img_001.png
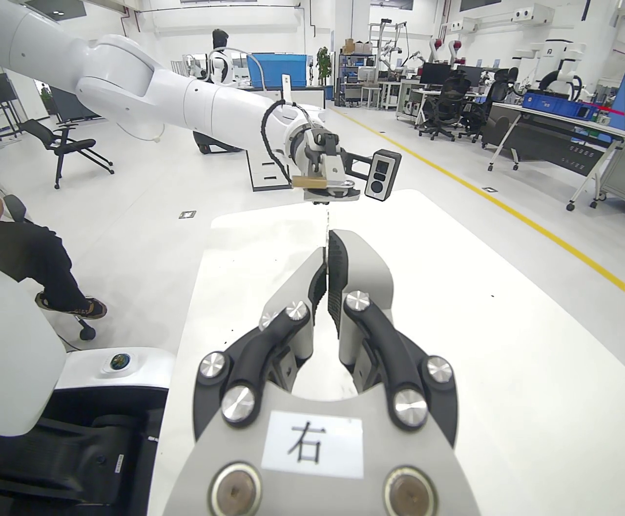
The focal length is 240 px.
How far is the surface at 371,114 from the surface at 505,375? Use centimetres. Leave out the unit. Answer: 624.9
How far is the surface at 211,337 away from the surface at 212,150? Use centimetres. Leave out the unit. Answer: 419.3
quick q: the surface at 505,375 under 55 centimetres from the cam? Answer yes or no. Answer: Yes.
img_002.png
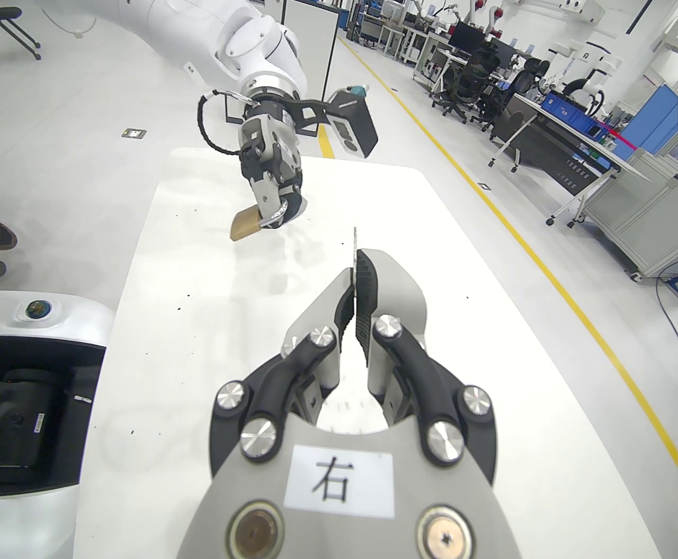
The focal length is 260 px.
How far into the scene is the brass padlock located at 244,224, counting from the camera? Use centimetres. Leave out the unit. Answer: 26.3
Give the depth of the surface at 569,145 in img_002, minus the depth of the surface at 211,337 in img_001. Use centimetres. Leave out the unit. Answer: 199.1
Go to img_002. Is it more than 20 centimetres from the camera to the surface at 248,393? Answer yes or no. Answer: No.
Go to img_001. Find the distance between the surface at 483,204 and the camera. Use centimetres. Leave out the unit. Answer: 220.9
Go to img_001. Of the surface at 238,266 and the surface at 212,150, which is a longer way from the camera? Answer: surface at 212,150
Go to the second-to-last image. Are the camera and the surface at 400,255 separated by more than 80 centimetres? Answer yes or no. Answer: No.
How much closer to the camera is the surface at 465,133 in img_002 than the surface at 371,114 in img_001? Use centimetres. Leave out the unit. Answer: 177.5
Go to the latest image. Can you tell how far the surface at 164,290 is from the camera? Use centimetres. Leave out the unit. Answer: 31.3
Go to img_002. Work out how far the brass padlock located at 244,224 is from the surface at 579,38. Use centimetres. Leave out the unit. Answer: 705.6
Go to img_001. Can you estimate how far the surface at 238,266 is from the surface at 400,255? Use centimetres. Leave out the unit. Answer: 32.9
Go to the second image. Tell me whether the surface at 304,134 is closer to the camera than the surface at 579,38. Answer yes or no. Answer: Yes.
